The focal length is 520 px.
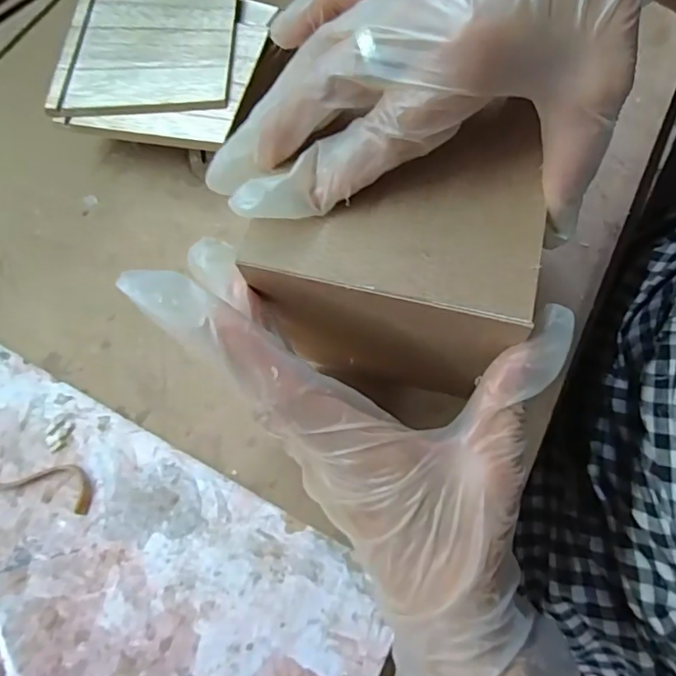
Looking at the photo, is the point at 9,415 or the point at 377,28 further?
the point at 9,415

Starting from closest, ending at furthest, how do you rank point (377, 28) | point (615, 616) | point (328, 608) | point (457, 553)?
point (377, 28) < point (457, 553) < point (328, 608) < point (615, 616)

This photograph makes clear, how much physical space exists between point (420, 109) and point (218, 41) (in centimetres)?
23.6

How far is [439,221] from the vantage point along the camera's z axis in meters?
0.190

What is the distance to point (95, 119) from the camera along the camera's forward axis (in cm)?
32.7

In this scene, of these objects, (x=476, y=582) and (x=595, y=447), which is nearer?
(x=476, y=582)

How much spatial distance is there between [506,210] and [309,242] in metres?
0.076

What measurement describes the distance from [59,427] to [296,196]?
0.194 meters

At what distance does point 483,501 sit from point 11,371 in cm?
26.4

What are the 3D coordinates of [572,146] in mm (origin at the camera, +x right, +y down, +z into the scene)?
(84, -69, 170)

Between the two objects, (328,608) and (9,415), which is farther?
(9,415)

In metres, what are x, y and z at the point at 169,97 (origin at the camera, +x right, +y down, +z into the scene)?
(-0.101, -0.151, 0.323)

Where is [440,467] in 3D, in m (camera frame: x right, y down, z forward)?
(0.038, 0.044, 0.190)

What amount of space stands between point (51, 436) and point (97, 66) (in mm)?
226

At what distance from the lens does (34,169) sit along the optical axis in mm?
364

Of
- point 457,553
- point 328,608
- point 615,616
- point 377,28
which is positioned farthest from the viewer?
point 615,616

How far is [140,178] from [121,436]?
0.541ft

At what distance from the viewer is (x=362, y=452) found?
0.185m

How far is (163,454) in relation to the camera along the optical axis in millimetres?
292

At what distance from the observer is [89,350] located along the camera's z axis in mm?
311

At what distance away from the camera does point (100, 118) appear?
12.84 inches

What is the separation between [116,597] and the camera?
272 millimetres

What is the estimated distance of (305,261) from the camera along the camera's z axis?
0.191m
